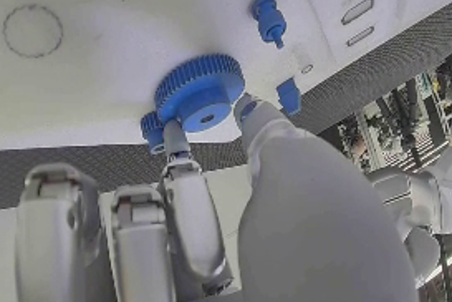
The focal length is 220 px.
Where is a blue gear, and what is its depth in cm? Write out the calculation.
Pixel: (199, 93)
Opposite edges: (157, 114), (240, 73)
Size in pixels = √((240 − 157)² + (114 − 73)²) = 93 px
True size ≈ 5.4 cm
Depth = focal length × true size / size in pixels = 220 × 5.4 / 93 = 12.8 cm
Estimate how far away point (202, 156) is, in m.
0.338
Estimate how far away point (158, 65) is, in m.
0.112
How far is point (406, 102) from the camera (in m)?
0.613
